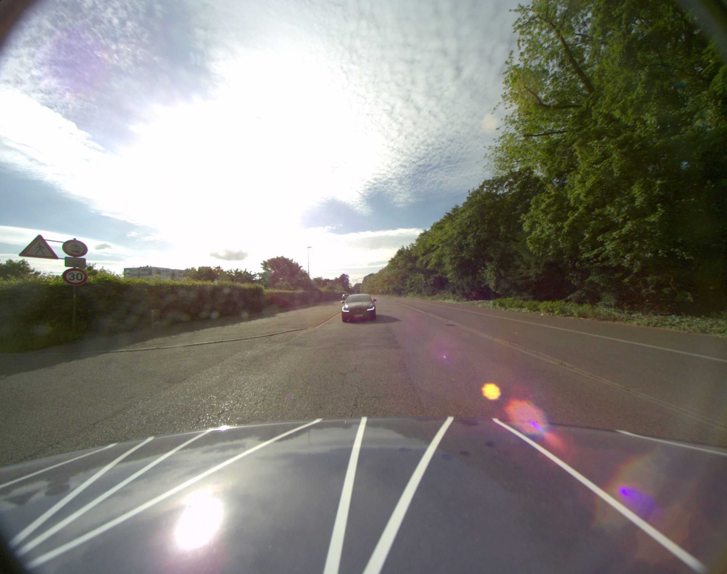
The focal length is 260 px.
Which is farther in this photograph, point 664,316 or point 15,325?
point 664,316

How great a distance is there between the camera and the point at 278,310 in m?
25.1

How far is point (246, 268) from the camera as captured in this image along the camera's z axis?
143ft

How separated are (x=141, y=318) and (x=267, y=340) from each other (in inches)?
247

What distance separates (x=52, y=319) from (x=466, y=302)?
25.3 meters

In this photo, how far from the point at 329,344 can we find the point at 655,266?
10.7m

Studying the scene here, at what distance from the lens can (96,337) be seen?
921cm

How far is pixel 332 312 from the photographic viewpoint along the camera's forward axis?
23.1m

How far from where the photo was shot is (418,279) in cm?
5113

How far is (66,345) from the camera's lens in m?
8.34

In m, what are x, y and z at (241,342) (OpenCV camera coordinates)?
(-4.22, 1.81, 8.71)

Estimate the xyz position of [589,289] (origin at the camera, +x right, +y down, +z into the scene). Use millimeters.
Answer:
(10399, -29, 11804)

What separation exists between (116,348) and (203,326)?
4672 millimetres

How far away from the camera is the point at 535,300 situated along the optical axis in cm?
1606

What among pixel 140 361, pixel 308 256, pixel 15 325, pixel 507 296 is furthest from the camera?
pixel 308 256

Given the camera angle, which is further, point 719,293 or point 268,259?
point 268,259

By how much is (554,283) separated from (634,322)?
25.4ft

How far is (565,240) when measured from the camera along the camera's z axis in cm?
976

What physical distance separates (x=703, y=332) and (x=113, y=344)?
18.3 metres

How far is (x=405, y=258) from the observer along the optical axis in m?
60.1

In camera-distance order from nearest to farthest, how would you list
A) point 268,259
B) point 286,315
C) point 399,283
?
point 286,315
point 268,259
point 399,283

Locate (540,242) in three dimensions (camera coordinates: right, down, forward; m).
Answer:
(7.37, -1.99, 10.73)

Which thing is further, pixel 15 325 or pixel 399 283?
pixel 399 283
